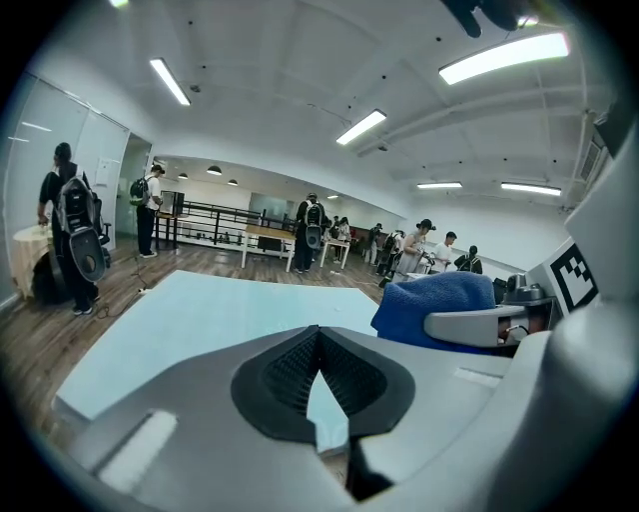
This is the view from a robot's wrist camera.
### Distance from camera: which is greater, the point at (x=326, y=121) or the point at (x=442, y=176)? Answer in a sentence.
Of the point at (x=326, y=121) and the point at (x=442, y=176), the one sitting further away is the point at (x=442, y=176).

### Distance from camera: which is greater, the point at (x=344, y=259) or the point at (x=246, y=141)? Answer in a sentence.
Of the point at (x=344, y=259) and the point at (x=246, y=141), the one sitting further away is the point at (x=344, y=259).

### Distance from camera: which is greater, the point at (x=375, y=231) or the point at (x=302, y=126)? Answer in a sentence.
Of the point at (x=375, y=231) and the point at (x=302, y=126), the one sitting further away is the point at (x=375, y=231).

